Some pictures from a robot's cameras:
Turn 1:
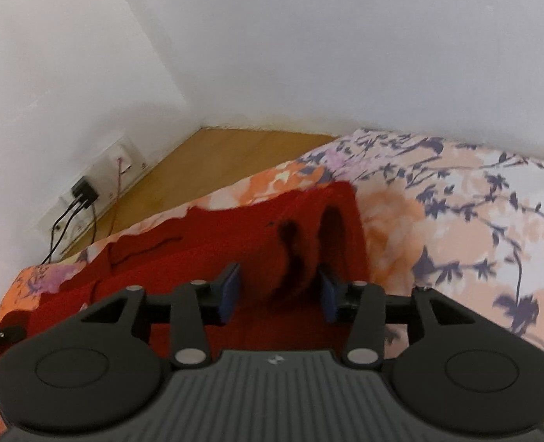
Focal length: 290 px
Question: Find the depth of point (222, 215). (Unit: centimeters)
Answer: Roughly 31.6 cm from the viewpoint.

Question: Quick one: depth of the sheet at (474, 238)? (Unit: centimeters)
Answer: About 16.3 cm from the camera.

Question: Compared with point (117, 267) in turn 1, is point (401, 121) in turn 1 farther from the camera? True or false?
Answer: false

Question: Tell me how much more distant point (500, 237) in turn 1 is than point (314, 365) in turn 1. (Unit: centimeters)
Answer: Around 9.7 cm deeper.

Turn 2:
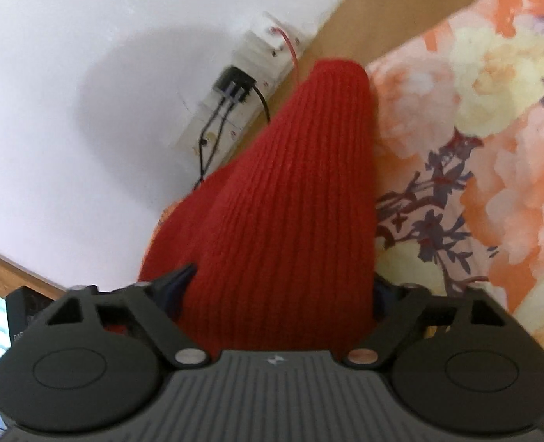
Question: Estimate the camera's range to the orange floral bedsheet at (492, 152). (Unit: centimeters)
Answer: 12.8 cm from the camera.

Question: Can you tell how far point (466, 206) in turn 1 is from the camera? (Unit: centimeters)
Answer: It's roughly 17.8 cm from the lens.

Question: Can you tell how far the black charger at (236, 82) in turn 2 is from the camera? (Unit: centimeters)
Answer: It's 34.6 cm away.

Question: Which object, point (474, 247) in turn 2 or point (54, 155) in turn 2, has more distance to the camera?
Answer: Looks like point (54, 155) in turn 2.

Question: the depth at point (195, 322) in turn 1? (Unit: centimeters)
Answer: Approximately 7.2 cm.

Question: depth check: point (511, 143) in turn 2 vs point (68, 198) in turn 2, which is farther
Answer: That's point (68, 198) in turn 2.

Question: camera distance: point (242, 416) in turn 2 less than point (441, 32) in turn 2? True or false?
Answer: true

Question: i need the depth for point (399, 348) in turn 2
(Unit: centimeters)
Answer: Maybe 6.2 cm.

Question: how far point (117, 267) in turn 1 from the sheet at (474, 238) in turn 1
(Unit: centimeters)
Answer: That's roughly 37.8 cm.

